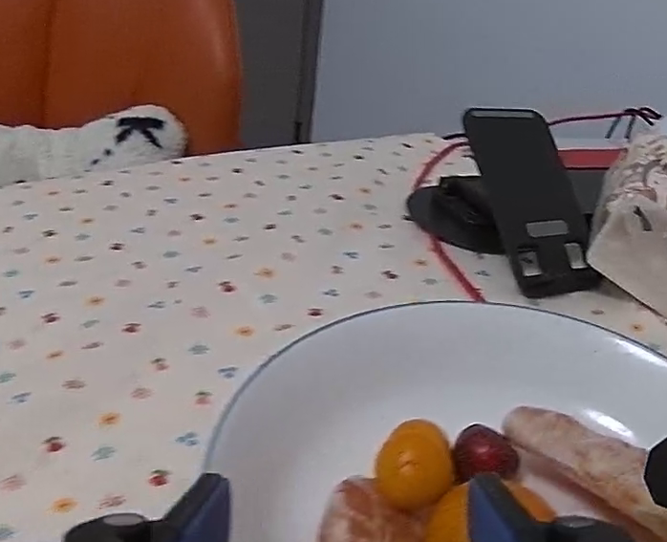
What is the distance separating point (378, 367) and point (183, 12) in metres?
0.515

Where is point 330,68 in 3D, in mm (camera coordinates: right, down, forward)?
(-10, -511, 1747)

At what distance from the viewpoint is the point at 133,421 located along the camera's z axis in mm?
269

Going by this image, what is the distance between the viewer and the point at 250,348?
0.314 meters

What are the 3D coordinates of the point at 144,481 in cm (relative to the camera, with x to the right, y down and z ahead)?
(-6.9, 7.5, 24.3)

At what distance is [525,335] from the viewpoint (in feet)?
0.929

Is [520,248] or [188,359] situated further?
[520,248]

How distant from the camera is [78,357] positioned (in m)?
0.296

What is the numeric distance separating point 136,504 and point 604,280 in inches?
11.40

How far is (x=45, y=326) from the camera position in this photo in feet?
1.033

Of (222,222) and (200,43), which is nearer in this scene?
(222,222)

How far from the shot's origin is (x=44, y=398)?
0.274m

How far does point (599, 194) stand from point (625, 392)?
0.213m

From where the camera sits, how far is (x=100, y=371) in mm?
290

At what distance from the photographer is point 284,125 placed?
1888mm

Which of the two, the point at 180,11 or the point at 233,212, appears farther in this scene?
the point at 180,11

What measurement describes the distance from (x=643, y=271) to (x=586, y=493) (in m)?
0.159

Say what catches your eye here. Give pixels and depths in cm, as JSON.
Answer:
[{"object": "white plate", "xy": [359, 371], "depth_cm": 26.4}]
